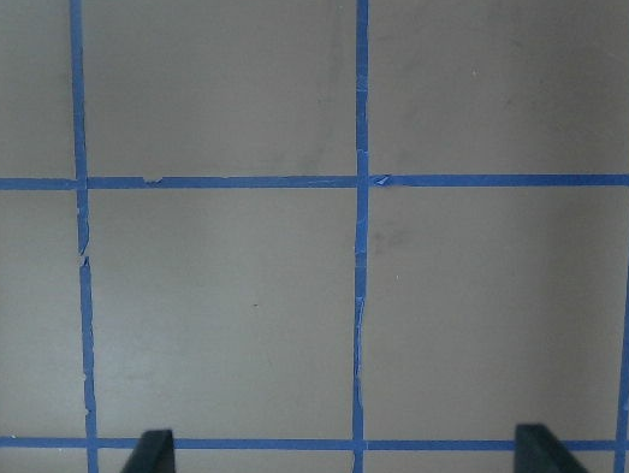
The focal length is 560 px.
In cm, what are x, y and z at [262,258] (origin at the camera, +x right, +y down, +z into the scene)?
(-4.5, 1.9, 48.6)

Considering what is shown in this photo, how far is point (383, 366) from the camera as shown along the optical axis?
497 millimetres

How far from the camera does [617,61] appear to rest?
471mm

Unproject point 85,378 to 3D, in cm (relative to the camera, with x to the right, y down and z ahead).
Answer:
(-20.5, 12.8, 49.6)

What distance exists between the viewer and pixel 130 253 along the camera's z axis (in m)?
0.485

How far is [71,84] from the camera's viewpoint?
1.541 ft

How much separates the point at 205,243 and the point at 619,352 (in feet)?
1.234

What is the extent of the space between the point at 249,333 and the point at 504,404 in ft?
0.772

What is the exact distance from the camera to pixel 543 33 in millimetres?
468

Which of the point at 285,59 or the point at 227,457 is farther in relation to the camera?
the point at 227,457

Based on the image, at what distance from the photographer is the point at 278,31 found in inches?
18.37

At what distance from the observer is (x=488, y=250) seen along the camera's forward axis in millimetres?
487

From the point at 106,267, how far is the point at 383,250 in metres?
0.243

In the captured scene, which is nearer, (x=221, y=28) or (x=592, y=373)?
(x=221, y=28)

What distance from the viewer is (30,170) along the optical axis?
1.564 feet

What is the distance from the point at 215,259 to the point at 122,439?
7.40 inches

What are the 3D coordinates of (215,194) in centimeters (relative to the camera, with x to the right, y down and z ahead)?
(-8.5, -3.6, 48.0)

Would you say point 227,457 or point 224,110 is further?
point 227,457

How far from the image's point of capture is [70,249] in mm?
484

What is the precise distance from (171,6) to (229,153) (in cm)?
13.0

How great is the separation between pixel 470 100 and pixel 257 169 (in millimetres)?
188
